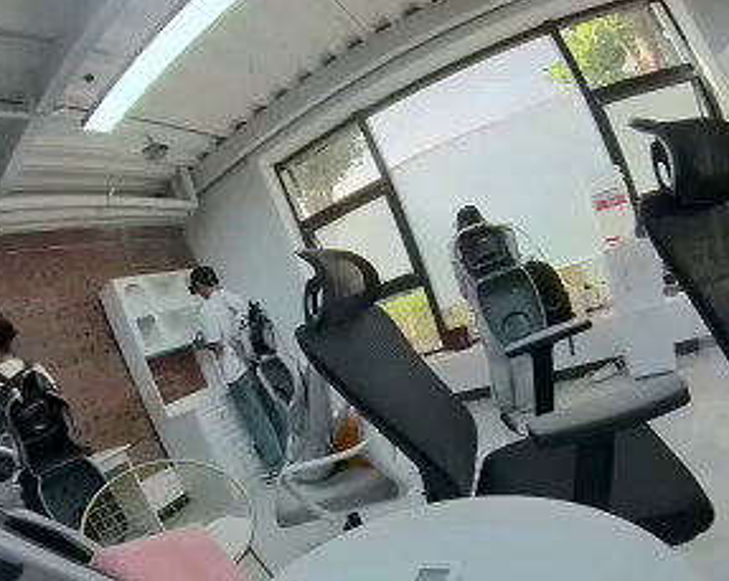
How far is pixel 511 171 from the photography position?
118.53 inches

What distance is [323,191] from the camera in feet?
12.22

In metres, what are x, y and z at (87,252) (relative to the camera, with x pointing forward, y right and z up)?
(2.847, -2.294, 0.457)

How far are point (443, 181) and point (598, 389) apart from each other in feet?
6.39

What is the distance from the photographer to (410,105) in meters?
3.30

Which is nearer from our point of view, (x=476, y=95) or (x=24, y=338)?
(x=24, y=338)

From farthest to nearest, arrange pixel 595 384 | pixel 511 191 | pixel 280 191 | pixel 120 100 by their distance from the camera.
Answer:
1. pixel 280 191
2. pixel 511 191
3. pixel 595 384
4. pixel 120 100

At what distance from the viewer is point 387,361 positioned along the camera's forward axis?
2.888ft

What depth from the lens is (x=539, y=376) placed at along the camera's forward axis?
40.17 inches

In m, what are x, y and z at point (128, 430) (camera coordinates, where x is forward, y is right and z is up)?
(2.535, -1.877, -1.020)

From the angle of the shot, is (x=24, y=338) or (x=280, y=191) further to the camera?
(x=280, y=191)

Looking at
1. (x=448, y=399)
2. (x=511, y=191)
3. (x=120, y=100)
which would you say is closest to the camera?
(x=448, y=399)

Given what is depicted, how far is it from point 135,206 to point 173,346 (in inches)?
50.38

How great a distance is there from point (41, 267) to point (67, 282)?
236 millimetres

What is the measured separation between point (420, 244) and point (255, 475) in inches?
92.97

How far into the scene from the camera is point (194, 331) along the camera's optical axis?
10.711ft

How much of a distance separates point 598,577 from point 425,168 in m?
3.29

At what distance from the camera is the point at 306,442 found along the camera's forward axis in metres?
1.20

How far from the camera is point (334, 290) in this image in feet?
2.70

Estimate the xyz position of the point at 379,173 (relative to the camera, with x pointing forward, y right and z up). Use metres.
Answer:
(3.452, 0.139, 1.013)

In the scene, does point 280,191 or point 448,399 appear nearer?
point 448,399

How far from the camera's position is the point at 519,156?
2.98 meters

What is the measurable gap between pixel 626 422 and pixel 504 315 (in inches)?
64.49
